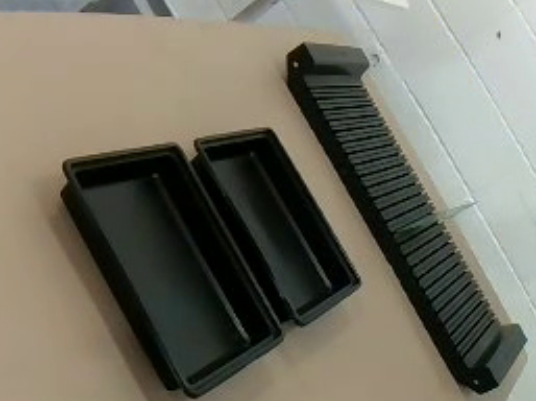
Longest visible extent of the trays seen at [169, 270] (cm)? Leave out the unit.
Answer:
19
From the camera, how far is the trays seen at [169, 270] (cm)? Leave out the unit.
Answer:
58
